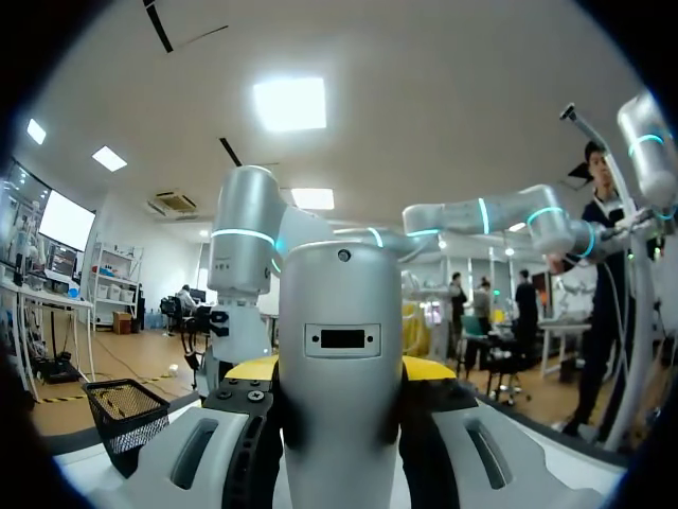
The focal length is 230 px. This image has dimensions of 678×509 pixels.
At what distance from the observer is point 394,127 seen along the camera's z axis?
187.3 cm

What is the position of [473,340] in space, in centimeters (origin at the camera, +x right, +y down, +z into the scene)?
(131.1, 79.8, 191.8)

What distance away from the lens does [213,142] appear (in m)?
1.965

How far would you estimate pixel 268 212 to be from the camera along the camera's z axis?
0.305 metres

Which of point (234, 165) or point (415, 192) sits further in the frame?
point (415, 192)

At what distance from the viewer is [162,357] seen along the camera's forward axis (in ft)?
7.001

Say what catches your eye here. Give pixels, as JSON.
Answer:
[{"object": "probe", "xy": [341, 350]}, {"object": "basket", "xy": [122, 407]}]

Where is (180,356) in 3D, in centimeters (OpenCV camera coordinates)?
(-242.8, 140.0, 246.1)

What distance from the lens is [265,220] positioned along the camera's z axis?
29.8 centimetres

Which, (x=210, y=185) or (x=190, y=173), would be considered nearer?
(x=190, y=173)

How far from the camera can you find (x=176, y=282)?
168.80 inches

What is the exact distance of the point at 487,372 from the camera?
244.5 centimetres

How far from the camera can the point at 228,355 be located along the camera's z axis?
0.238 meters

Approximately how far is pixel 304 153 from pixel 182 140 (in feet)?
4.970

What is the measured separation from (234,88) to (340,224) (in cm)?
307.3

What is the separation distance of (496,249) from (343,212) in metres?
3.543

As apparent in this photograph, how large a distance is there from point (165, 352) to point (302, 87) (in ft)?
12.430

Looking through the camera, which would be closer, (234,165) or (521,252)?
(234,165)
